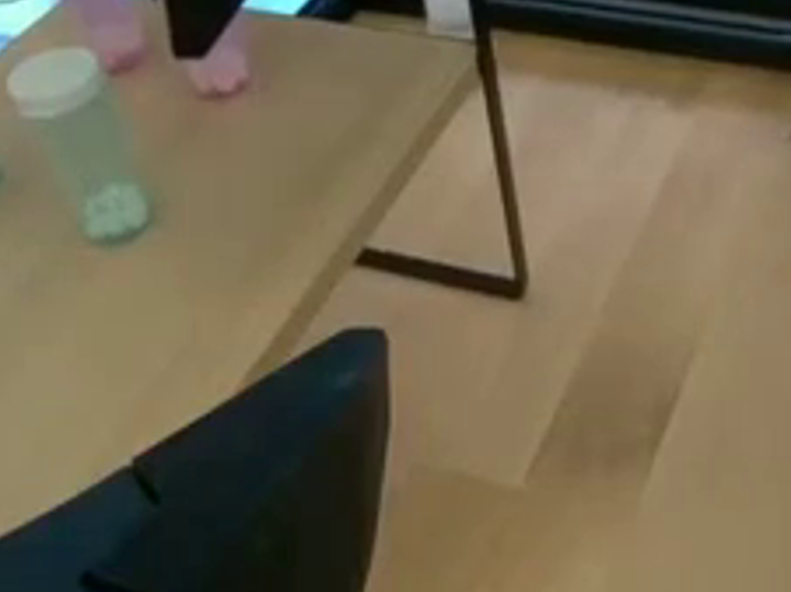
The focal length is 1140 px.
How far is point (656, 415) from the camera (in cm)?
48.2
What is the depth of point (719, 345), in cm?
50.8
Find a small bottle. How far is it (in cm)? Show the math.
Position in the image: (61, 99)
Edges: (42, 55), (131, 233)
Span in pixels = √((131 − 42)² + (233 − 55)²) = 199 px
True span ≈ 6.4 cm
Distance from the camera = focal length × true span / span in pixels = 1140 × 6.4 / 199 = 36.7 cm
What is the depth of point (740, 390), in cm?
48.8
